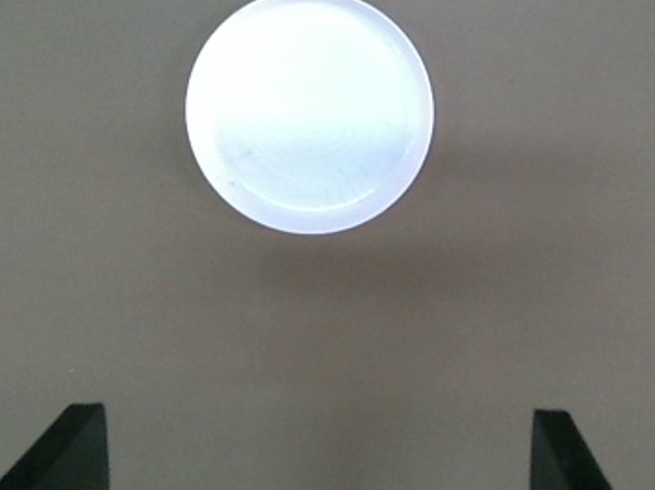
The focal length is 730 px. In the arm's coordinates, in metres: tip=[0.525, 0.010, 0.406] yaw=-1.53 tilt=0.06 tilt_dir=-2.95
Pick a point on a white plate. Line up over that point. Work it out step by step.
White plate: pixel (307, 96)
Spot straight below the gripper: (349, 148)
Error right in the picture ≈ -0.030 m
Error up in the picture ≈ 0.040 m
Picture right, in the arm's axes = (cos(yaw), sin(yaw)) = (cos(-1.53), sin(-1.53)) = (0.041, -0.999)
Picture up, in the arm's axes = (-sin(yaw), cos(yaw)) = (0.999, 0.041)
Move = error right × picture right + error up × picture up = -0.030 × (0.041, -0.999) + 0.040 × (0.999, 0.041) = (0.039, 0.032) m
Goal = tip + move = (0.525, 0.010) + (0.039, 0.032) = (0.564, 0.042) m
Distance to move = √(0.039² + 0.032²) = 0.050 m
Lined up already (within 0.02 m)? 0.050 ≥ 0.02, so no
